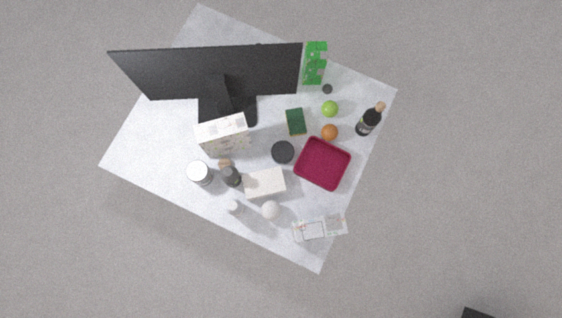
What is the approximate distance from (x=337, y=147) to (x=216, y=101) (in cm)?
45.2

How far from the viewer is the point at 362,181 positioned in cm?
212.0

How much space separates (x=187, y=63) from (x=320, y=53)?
437 millimetres

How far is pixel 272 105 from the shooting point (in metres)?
1.298

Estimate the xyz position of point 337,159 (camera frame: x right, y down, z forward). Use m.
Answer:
(0.206, 0.004, 1.250)

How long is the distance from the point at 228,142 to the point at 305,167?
0.295m

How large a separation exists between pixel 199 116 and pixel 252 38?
0.382 metres

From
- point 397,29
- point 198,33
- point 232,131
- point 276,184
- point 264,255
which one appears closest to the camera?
point 232,131

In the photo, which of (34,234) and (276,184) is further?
(34,234)

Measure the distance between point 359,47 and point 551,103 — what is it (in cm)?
130.4

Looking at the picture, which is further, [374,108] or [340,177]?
[340,177]

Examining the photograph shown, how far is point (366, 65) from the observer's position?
2.297m

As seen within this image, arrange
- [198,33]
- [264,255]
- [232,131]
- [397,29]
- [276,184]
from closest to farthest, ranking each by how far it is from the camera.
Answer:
[232,131] < [276,184] < [198,33] < [264,255] < [397,29]

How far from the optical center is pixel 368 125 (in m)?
1.158

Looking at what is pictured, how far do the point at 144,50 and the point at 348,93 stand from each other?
0.745 metres

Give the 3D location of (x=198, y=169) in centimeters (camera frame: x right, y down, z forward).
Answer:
(-27.1, 3.4, 112.6)

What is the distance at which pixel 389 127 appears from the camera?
2201mm

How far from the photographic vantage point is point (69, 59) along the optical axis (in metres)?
2.277

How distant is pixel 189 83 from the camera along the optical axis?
1.073 meters

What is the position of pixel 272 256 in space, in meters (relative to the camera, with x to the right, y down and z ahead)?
(-0.049, 0.573, 2.011)

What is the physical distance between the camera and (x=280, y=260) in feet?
6.585

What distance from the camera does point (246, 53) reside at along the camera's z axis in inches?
36.25

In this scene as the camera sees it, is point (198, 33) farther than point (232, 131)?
Yes
